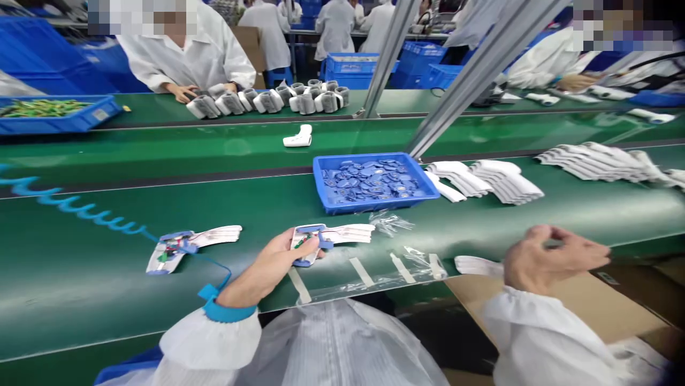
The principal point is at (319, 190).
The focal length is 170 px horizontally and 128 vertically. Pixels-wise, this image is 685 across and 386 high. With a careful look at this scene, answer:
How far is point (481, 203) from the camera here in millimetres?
422

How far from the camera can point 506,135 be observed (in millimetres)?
1530

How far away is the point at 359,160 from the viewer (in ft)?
1.40

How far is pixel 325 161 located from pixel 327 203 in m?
0.16

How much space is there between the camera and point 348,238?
29.2cm

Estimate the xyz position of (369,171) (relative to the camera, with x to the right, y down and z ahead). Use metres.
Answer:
(0.126, -0.065, 0.421)

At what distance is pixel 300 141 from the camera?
20.63 inches

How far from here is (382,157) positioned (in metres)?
0.43

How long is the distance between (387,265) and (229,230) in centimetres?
32.1

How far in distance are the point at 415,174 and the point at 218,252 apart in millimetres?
474

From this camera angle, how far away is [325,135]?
32.46 inches

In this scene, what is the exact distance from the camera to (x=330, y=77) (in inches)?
61.95

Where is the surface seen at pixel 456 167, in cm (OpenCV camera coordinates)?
(37.2, -8.3, 45.4)

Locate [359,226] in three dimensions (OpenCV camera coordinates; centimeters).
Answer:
(7.0, 8.5, 29.3)

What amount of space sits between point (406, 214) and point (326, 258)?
0.22 m

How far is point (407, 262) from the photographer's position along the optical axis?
1.043 ft
